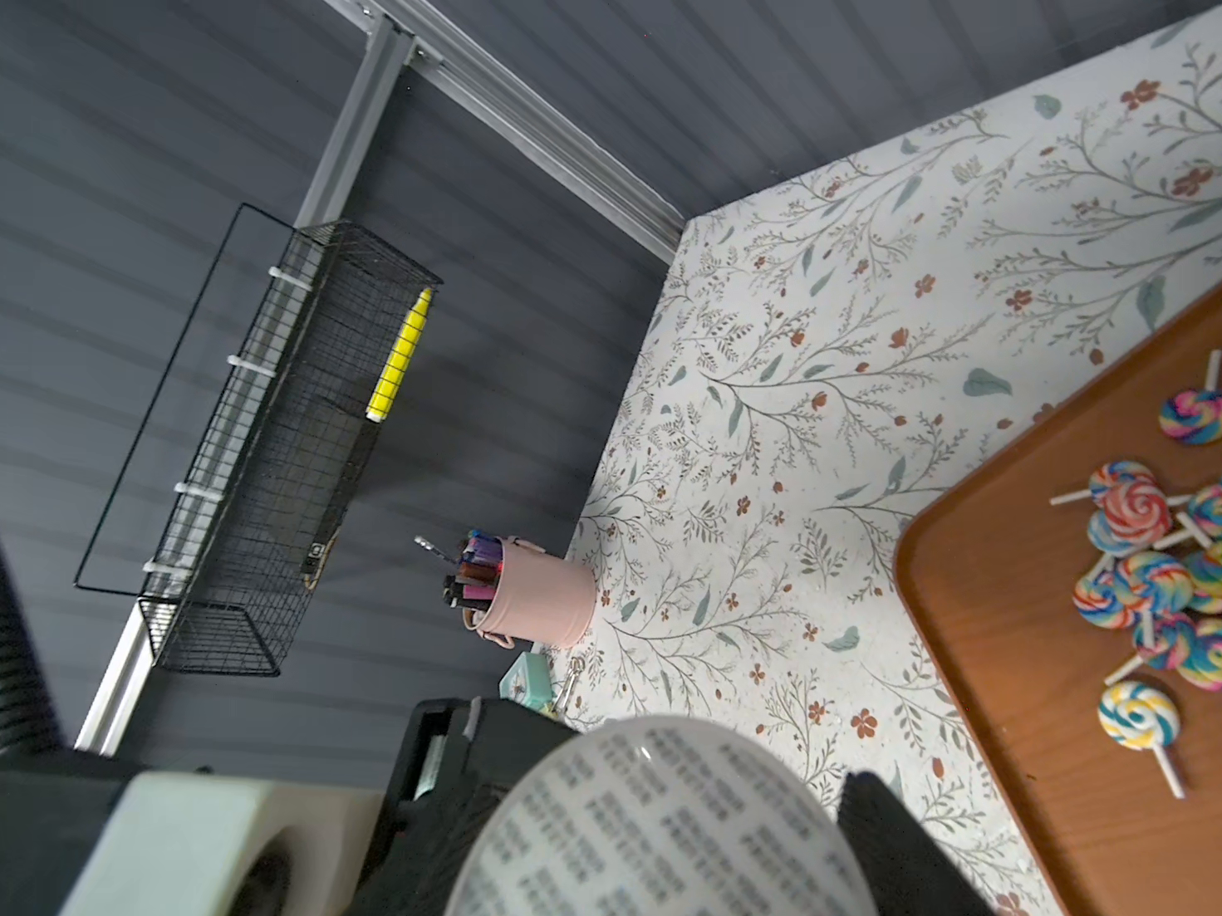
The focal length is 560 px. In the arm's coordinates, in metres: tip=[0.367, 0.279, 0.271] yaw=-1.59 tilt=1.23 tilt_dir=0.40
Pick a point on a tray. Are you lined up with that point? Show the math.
Tray: pixel (1195, 862)
Spot straight below the gripper: (677, 808)
Error right in the picture ≈ 0.022 m
Error up in the picture ≈ -0.003 m
Picture right, in the arm's axes = (cos(yaw), sin(yaw)) = (cos(-1.59), sin(-1.59)) = (-0.019, -1.000)
Picture up, in the arm's axes = (-sin(yaw), cos(yaw)) = (1.000, -0.019)
Move = error right · picture right + error up · picture up = 0.022 · (-0.019, -1.000) + (-0.003) · (1.000, -0.019) = (-0.003, -0.022) m
Goal = tip + move = (0.367, 0.279) + (-0.003, -0.022) = (0.364, 0.257) m
Distance to move = √((-0.003)² + (-0.022)²) = 0.022 m
Lined up (within 0.02 m)? 0.022 ≥ 0.02, so no
